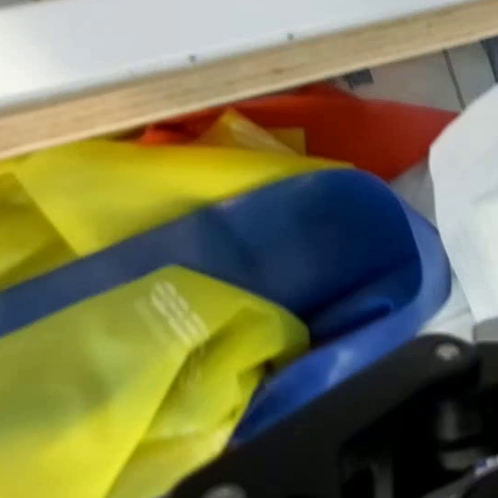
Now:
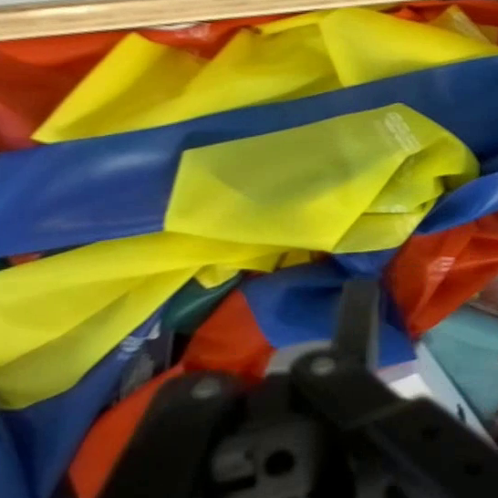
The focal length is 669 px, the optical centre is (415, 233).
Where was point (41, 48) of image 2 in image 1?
out of view
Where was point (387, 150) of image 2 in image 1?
[157, 347]
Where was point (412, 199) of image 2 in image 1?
[211, 410]
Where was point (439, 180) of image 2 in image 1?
[249, 368]
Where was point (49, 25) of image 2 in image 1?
out of view
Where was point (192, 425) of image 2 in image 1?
on the gripper
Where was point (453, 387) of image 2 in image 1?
out of view
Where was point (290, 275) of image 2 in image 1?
out of view
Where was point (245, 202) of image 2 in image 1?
out of view
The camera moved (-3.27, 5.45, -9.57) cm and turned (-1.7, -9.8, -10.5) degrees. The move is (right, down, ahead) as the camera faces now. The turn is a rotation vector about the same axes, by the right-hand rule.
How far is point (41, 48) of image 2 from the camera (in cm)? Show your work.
Same point in image 1: out of view, so can't triangulate
Depth: about 28.7 cm
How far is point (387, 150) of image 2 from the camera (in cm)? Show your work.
Same point in image 1: (157, 347)
Lens distortion: small
Corrected for the turn = (157, 347) rotated by (1.7, 9.8, 10.5) degrees = (268, 285)
Shift in y = 285 - 150 = 135 px
Pixels from centre = 285 - 233 = 52 px
Depth = (focal length * move down - pixels from centre * move ahead) / shift = (669 * 5.45 - 52 * (-9.57)) / 135 = (3646.05 - (-497.64)) / 135 = 4143.69 / 135 = 30.7 cm
